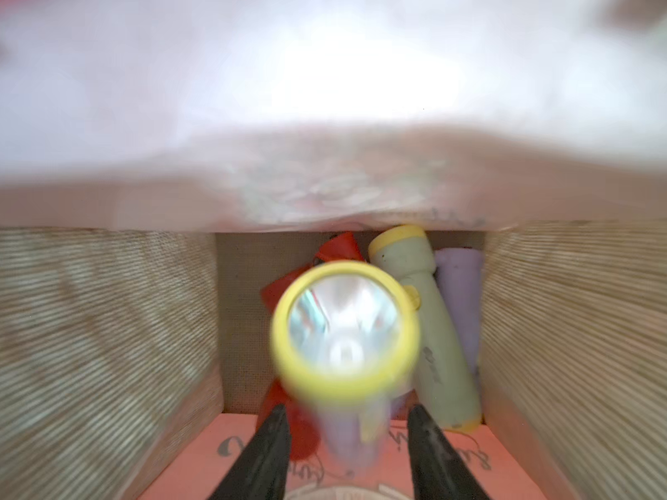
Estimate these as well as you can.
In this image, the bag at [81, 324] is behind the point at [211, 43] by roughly 0.070 m.
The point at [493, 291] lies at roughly 0.187 m from the camera.
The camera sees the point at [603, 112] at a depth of 0.048 m.
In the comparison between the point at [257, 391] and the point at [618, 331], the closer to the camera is the point at [618, 331].
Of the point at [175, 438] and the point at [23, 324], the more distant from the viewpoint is the point at [175, 438].
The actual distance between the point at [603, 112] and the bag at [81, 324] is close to 0.172 m.
